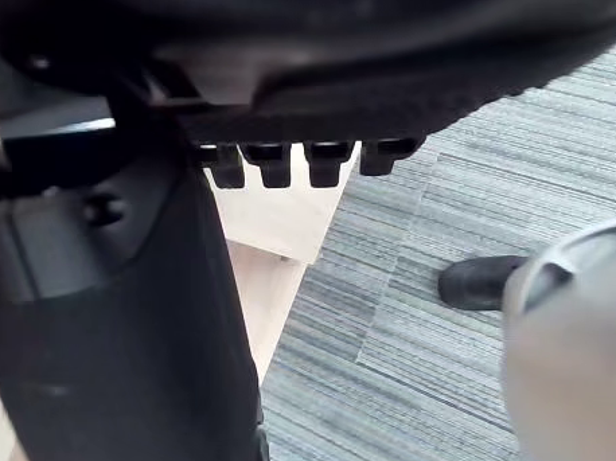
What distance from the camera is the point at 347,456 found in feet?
1.843

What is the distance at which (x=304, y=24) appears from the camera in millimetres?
45

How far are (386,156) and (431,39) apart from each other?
6.6 cm

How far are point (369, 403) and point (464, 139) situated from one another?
39.4cm

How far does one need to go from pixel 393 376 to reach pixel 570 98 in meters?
0.443

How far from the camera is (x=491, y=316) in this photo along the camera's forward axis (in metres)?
0.550

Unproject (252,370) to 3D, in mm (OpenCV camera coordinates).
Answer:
(-11, 27, 76)

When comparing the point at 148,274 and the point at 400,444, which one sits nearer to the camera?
the point at 148,274

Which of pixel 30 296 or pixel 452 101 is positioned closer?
pixel 30 296

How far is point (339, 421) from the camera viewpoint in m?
0.570

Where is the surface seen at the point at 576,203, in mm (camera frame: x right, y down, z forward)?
(346, -34, 549)

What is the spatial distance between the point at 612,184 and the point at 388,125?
605 millimetres

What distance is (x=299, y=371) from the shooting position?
1.935 ft

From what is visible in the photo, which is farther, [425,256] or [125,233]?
[425,256]

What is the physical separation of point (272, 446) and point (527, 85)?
0.630m

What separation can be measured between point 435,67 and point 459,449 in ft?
1.974

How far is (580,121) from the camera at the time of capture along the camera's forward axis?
0.561 metres

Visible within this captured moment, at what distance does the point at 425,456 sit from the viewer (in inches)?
21.37

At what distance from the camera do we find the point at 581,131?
559 millimetres

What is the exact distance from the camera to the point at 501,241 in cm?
56.0

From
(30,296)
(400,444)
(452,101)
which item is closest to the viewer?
(30,296)

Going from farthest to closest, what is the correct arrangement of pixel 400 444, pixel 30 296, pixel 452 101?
1. pixel 400 444
2. pixel 452 101
3. pixel 30 296

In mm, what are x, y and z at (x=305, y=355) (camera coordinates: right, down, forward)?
(-3, 186, 591)
